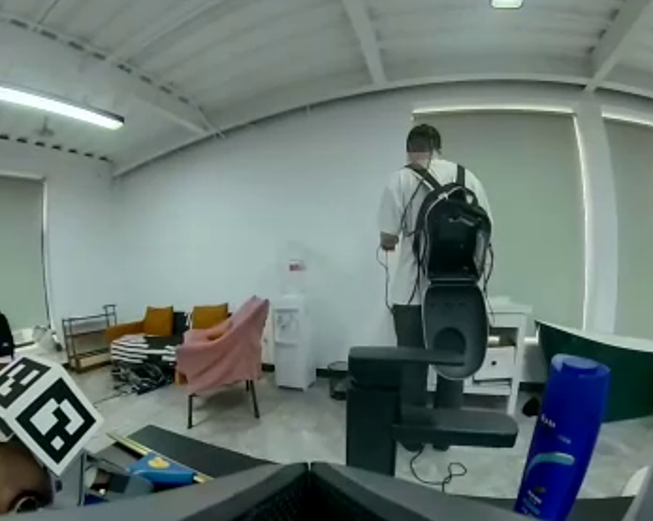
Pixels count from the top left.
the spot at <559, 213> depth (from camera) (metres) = 2.16
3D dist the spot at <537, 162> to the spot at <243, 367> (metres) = 2.94
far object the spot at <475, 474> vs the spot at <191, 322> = spot at <191, 322>
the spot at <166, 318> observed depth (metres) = 3.03
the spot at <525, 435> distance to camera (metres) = 1.36
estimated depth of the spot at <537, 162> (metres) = 2.23
